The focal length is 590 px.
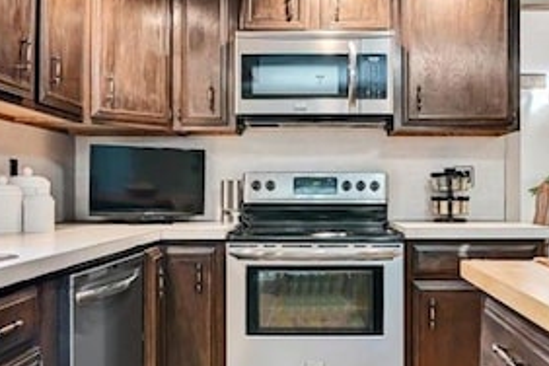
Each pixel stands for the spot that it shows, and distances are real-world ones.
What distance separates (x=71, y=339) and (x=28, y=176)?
3.19ft

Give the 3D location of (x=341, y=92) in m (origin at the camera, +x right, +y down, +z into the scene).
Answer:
(0.33, -0.43, 2.78)

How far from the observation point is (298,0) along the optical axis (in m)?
2.85

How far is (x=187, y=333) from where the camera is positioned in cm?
263

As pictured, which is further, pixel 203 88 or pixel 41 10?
pixel 203 88

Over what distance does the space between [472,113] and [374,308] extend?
1.06 m

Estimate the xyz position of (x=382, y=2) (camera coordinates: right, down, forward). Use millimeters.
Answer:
(531, -874, 2816)

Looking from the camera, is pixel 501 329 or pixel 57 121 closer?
pixel 501 329

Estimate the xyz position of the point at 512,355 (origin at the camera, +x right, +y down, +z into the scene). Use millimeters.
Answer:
(472, 339, 1129)

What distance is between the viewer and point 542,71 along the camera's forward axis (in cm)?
710

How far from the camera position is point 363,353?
2.53 metres

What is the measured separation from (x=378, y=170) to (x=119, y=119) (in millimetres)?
1342

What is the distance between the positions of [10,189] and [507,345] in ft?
6.37

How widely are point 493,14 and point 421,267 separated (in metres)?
1.28

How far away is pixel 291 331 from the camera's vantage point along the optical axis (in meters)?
2.56

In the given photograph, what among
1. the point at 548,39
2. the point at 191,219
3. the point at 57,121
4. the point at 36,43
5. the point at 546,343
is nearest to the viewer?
the point at 546,343

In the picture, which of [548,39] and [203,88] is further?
[548,39]

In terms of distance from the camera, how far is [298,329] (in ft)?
8.38

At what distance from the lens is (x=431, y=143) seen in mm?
3131

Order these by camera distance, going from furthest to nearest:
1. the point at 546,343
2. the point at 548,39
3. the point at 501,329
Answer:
the point at 548,39, the point at 501,329, the point at 546,343

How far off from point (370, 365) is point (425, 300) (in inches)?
14.4

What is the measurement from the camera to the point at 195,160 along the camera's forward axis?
10.4 ft

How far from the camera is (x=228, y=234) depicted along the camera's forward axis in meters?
2.62
